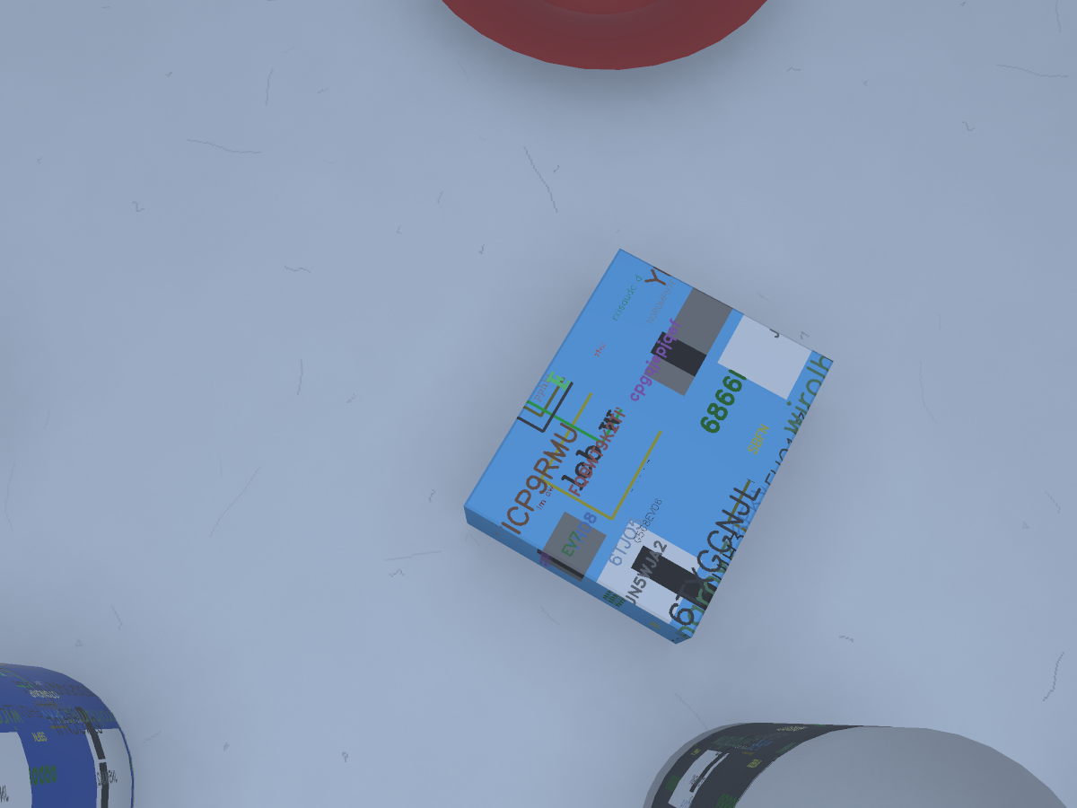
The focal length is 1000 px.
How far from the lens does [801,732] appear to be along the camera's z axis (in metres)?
0.207

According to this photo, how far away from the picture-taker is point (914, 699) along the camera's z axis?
295 millimetres

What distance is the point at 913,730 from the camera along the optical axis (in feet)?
0.575

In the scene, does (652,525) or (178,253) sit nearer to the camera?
(652,525)

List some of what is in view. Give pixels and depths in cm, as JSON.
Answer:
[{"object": "box", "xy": [648, 446], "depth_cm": 28.6}]

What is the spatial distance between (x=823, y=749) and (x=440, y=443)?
0.168 meters

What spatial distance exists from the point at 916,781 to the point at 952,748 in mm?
14

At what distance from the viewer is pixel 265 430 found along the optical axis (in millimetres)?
313

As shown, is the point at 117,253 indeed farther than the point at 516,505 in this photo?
Yes

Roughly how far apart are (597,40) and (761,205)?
0.080 meters

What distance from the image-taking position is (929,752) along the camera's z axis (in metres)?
0.169

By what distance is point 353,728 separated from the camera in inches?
11.34

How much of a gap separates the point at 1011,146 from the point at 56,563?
0.344 meters

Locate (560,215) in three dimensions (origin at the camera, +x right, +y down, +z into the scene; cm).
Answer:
(0.7, -6.4, 33.9)

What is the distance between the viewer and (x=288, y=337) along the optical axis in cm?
32.3

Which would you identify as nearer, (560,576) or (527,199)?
(560,576)

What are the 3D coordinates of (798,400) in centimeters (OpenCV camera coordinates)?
(7.6, -0.1, 29.1)

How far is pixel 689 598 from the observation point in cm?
27.3
